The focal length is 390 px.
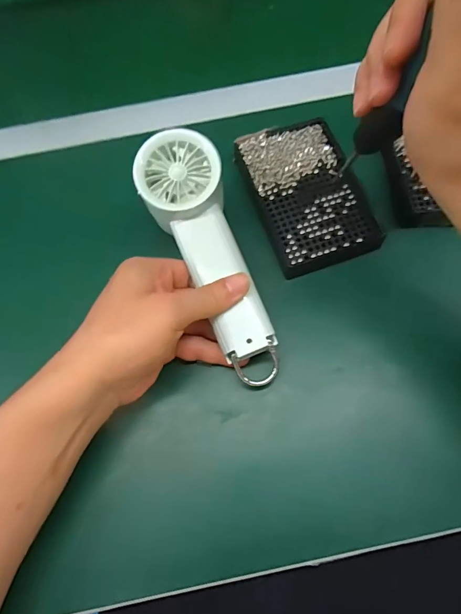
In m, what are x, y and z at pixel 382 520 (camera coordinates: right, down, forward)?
(0.117, 0.164, 0.296)

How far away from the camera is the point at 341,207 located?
33.8 cm

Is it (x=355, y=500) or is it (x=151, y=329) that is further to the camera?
(x=355, y=500)

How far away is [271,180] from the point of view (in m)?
0.347

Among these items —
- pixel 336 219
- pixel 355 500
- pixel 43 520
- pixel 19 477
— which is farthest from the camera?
pixel 336 219

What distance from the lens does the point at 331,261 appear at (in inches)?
12.89

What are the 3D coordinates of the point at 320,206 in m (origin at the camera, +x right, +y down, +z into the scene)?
(0.079, -0.088, 0.339)

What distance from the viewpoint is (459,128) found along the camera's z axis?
0.172 meters

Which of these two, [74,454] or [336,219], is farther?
[336,219]

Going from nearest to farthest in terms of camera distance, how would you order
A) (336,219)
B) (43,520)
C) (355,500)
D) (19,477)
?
(19,477) < (43,520) < (355,500) < (336,219)

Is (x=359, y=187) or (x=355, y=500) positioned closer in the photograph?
(x=355, y=500)

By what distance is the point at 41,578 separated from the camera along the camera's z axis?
26.6cm

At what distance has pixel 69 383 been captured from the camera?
0.230m

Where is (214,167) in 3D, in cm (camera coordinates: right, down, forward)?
(-1.2, -10.2, 28.1)

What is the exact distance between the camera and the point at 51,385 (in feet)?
0.747

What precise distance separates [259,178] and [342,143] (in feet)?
0.278

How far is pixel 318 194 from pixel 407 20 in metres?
0.175

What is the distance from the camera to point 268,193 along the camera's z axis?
34.5 centimetres

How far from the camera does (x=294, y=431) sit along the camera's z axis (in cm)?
30.8

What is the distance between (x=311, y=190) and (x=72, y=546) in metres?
0.341

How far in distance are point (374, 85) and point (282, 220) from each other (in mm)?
148

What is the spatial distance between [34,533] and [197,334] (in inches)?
6.74

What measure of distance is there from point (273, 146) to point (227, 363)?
206 mm
